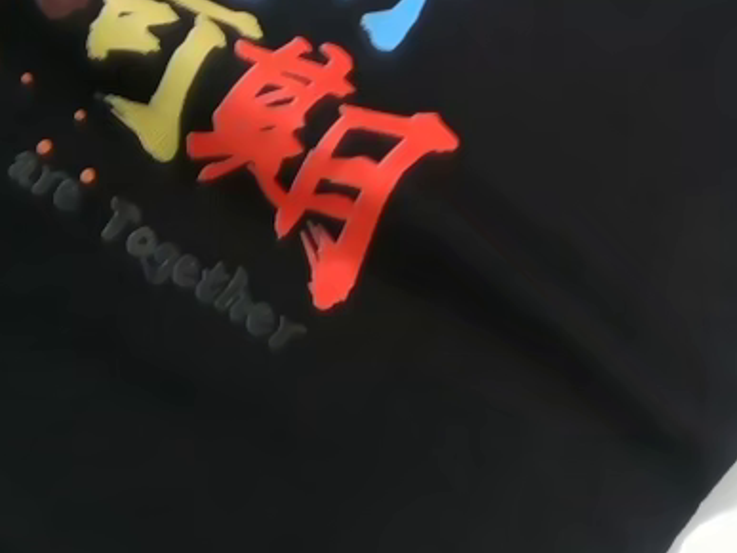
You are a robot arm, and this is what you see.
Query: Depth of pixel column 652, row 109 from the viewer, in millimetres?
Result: 319 millimetres
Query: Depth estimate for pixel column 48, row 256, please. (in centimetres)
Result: 33.5 centimetres
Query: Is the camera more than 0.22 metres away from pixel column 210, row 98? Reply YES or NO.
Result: YES
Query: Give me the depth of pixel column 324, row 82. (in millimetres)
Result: 323 millimetres
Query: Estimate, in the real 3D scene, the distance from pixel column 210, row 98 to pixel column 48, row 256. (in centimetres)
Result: 6.9 centimetres
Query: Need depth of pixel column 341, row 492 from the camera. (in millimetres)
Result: 319 millimetres
